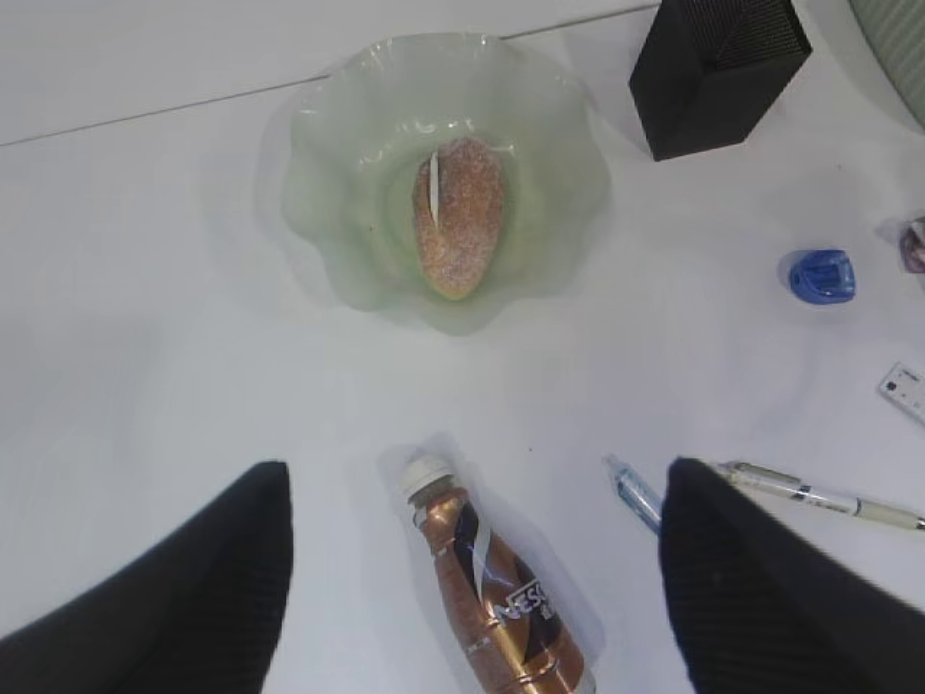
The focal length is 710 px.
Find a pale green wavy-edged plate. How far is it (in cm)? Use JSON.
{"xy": [409, 94], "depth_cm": 51.8}
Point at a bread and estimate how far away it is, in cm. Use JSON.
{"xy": [457, 216], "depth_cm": 45.6}
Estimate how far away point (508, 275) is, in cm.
50.6
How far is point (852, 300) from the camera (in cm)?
51.0
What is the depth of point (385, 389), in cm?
48.5
